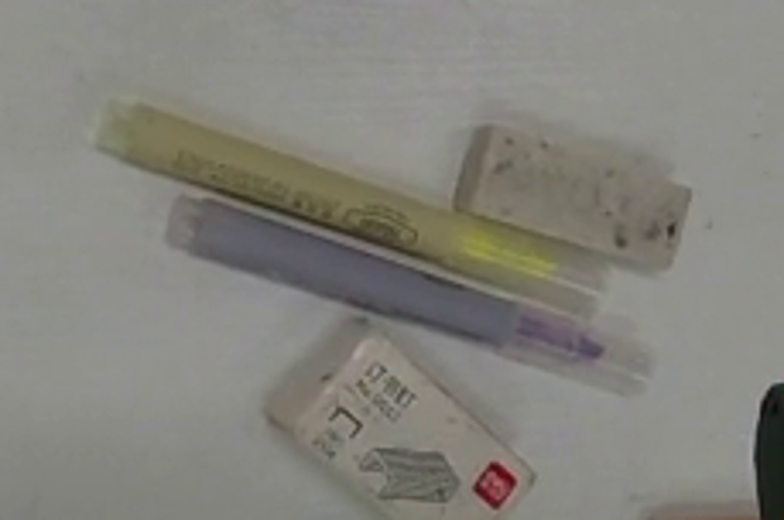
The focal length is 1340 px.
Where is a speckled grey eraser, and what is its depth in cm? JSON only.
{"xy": [593, 196], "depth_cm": 30.3}
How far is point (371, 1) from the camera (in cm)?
29.2
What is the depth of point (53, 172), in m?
0.27
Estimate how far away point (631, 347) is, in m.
0.32
